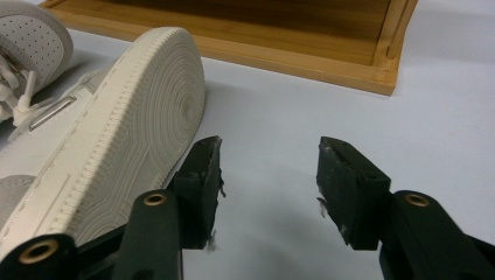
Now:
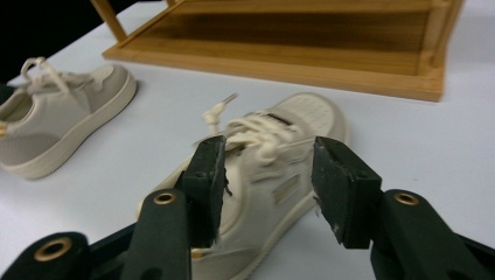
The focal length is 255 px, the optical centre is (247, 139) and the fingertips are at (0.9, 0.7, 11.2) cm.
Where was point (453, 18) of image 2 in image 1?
[411, 9]
